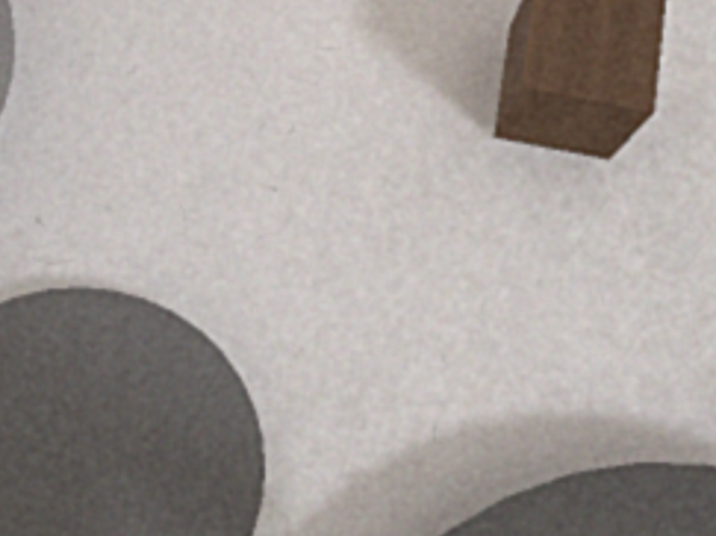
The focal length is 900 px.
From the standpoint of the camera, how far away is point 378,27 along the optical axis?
24.6 cm

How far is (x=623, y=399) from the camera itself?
0.226 meters

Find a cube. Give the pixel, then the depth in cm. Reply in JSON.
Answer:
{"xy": [581, 63], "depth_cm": 21.2}

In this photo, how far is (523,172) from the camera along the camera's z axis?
0.239 meters

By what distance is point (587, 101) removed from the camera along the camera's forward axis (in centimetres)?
21.1

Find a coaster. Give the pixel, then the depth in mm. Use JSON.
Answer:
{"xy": [66, 478], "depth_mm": 211}

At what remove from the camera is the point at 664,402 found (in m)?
0.227

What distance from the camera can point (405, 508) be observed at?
21.7 cm
